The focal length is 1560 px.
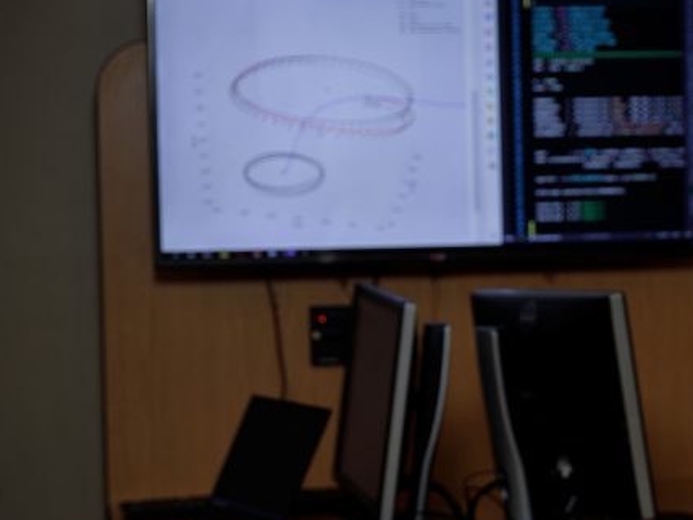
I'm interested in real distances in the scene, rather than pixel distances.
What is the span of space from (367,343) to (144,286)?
0.51m

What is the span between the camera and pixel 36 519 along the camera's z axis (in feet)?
10.8

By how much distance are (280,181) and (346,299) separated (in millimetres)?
282

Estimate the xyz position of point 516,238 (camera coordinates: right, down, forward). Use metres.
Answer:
(0.35, -0.04, 3.18)

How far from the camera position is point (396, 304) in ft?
8.82

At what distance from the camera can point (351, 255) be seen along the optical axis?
3139 millimetres

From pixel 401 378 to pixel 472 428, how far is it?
581mm

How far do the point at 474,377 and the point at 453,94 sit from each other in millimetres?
582

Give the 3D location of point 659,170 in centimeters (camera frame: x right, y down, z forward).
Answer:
(65, -18, 319)

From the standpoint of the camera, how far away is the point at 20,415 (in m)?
3.26

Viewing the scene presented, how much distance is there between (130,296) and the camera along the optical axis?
10.4 feet

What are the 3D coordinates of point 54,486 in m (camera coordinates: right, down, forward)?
(-0.60, 0.46, 3.28)

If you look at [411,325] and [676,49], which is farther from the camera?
[676,49]

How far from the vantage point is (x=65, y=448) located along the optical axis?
3.28 meters

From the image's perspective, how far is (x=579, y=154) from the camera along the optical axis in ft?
10.4

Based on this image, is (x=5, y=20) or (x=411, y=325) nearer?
(x=411, y=325)

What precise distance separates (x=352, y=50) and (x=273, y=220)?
1.23 ft

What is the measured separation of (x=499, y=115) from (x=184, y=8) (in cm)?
66

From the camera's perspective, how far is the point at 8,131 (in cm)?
322

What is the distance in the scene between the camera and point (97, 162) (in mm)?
3190
